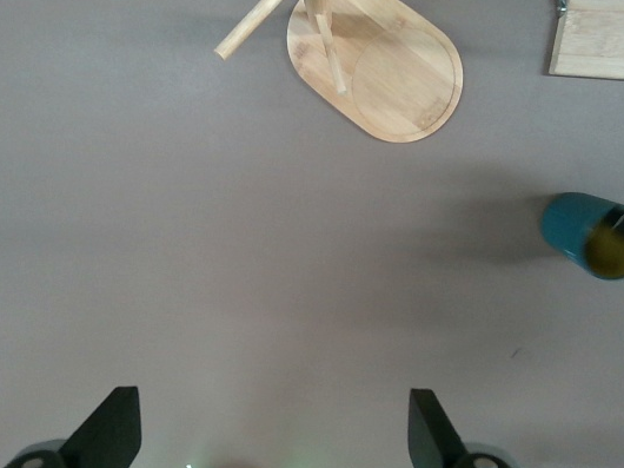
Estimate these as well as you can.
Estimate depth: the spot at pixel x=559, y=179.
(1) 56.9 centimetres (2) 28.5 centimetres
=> (1)
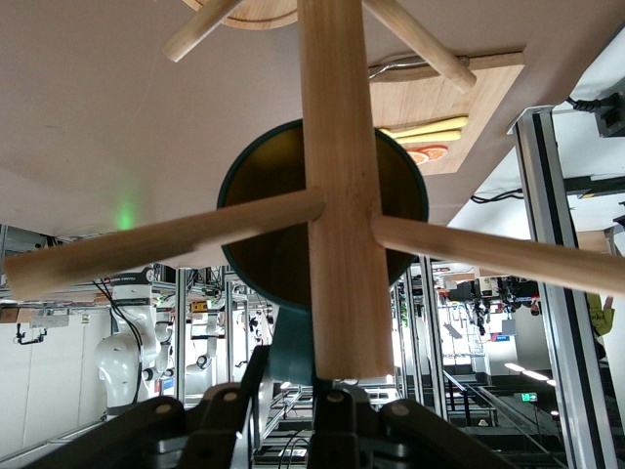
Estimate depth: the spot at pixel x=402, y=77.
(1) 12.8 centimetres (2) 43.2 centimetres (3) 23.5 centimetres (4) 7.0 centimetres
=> (2)
